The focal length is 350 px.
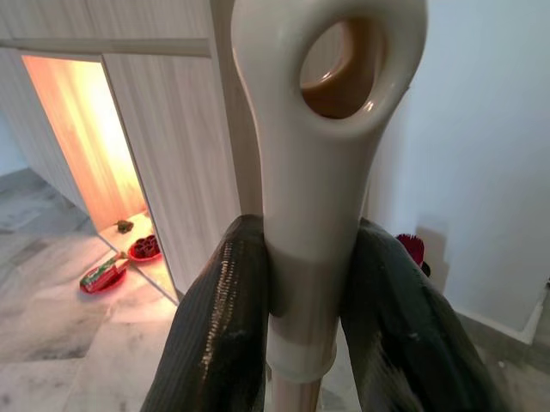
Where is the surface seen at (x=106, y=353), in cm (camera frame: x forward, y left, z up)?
(100.0, 49.9, -42.6)

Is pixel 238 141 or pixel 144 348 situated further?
pixel 144 348

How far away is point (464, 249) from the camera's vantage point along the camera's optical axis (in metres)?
0.849

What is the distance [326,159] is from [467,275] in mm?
953

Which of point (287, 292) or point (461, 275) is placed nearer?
point (287, 292)

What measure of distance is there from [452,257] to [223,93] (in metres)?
0.703

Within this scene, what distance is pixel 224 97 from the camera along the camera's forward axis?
50.6 centimetres

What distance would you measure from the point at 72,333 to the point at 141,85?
0.838 meters

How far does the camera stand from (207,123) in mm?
562

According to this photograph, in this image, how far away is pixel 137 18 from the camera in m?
0.566

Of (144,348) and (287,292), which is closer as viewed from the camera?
(287,292)

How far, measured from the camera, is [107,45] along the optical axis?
0.675 m

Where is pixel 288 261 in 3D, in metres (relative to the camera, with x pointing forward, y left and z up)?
(0.073, -0.002, -0.012)

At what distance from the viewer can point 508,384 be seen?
84.9cm

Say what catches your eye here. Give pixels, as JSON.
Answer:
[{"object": "broom handle", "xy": [326, 130]}]

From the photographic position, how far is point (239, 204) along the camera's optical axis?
60.7cm

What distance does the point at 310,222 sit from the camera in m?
0.069

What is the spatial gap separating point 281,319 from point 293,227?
1.22 inches
